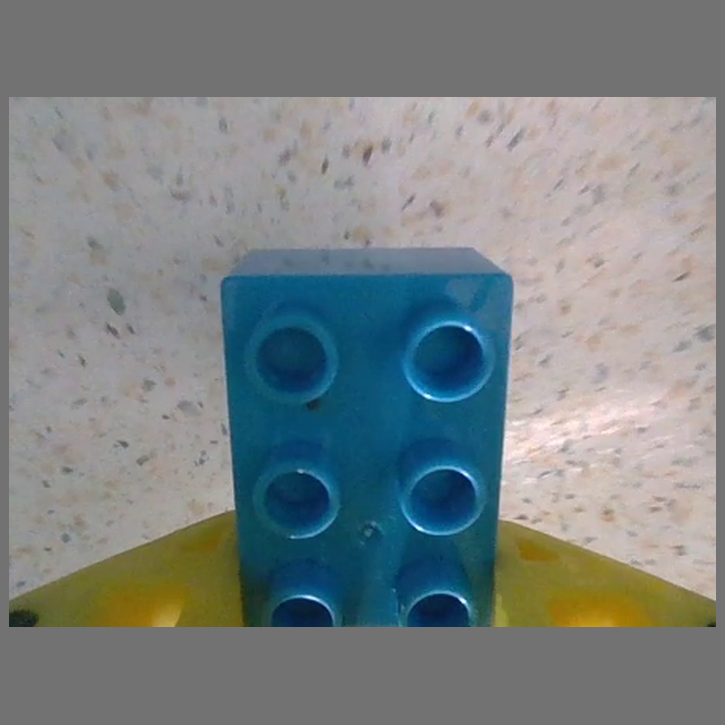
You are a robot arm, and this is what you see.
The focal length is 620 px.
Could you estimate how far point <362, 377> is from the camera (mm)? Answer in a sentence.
In camera coordinates, point <362, 377> has a depth of 65mm.

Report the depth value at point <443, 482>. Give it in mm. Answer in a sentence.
Point <443, 482> is at a depth of 71mm.

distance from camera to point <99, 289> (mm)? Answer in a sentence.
In camera coordinates, point <99, 289> has a depth of 130mm.

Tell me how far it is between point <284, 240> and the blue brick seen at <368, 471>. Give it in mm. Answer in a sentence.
The estimated distance from the blue brick seen at <368, 471> to point <284, 240> is 74mm.

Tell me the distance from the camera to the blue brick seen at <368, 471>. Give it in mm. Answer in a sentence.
The blue brick seen at <368, 471> sits 69mm from the camera.

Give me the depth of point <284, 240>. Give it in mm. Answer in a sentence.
The camera's distance to point <284, 240> comes out to 130mm.

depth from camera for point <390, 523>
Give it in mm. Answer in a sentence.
The camera's distance to point <390, 523> comes out to 72mm.

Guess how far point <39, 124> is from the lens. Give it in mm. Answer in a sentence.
The camera is separated from point <39, 124> by 118mm.

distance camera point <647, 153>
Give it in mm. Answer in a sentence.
The range from the camera to point <647, 153> is 132mm.

